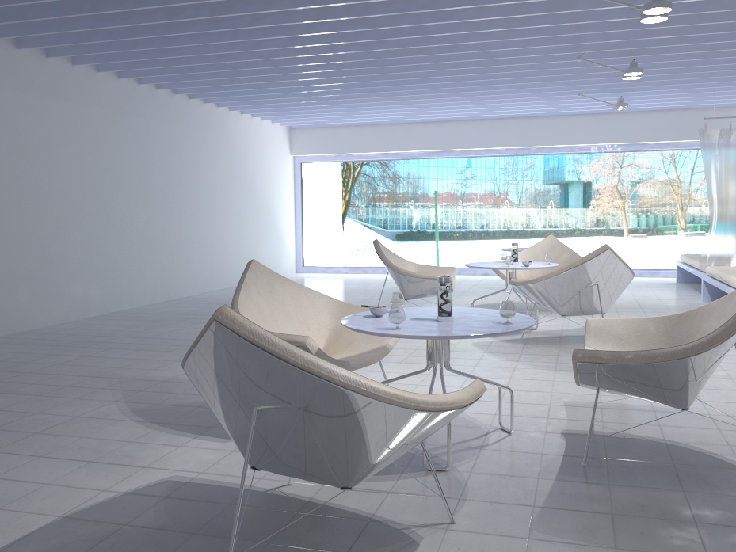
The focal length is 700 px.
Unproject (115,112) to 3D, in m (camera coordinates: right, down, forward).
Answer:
(-2.65, -1.72, 7.39)

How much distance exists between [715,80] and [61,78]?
7.01 m

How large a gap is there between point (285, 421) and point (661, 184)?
37.3 ft

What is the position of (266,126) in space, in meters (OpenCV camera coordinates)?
(-1.58, -2.33, 10.92)

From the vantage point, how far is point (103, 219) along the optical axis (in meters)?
7.24

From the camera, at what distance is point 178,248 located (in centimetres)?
859

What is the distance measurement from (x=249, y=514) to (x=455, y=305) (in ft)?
17.8

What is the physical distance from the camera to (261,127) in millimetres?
10736

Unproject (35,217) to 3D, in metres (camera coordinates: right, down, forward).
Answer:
(-2.99, -0.53, 6.34)

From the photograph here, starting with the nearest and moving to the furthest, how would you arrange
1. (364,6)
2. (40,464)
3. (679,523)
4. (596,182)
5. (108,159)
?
(679,523)
(40,464)
(364,6)
(108,159)
(596,182)

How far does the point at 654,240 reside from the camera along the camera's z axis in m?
11.9

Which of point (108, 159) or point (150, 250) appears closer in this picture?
point (108, 159)

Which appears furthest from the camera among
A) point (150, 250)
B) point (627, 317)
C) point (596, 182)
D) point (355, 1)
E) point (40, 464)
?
point (596, 182)

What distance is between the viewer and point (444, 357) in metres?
3.00

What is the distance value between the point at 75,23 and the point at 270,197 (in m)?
5.70

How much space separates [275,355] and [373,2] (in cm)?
406

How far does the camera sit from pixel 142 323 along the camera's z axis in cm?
659

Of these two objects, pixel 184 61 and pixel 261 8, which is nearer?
pixel 261 8

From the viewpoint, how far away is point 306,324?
147 inches

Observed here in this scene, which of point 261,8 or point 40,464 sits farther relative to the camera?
point 261,8

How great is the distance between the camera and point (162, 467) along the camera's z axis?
9.14 ft

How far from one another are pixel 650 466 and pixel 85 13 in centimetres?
471

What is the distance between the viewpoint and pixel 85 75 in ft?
22.8
